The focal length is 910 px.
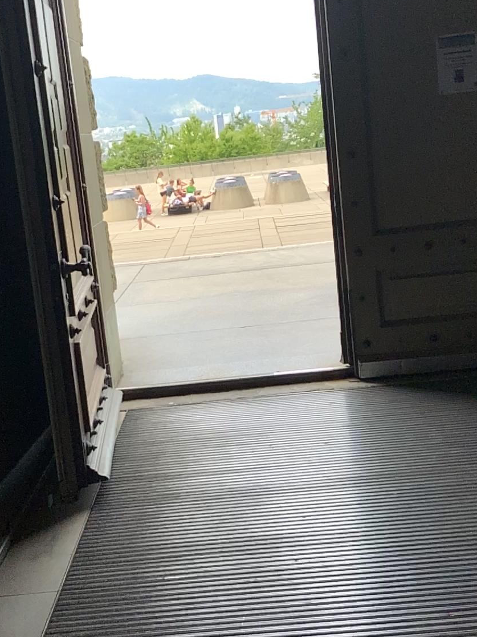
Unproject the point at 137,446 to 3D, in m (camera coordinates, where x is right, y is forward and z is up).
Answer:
(-0.47, 4.29, -0.60)

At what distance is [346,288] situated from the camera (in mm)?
4941

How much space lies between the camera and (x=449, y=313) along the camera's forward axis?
4.96 m

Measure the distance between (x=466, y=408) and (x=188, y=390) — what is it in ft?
4.82

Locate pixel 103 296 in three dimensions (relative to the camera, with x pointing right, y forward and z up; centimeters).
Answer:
(-73, 491, 12)

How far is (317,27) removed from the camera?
4.77 meters

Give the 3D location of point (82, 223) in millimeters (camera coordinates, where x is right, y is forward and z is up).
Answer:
(-838, 4830, 507)

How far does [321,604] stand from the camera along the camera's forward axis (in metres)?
2.79

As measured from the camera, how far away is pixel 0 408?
171 inches

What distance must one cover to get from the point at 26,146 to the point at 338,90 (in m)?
1.96

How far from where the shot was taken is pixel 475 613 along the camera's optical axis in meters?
2.66

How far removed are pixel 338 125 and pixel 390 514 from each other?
7.33 ft

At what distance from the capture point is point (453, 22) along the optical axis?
4673mm

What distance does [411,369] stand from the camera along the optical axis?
16.3 ft

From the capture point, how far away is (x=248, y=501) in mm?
3579
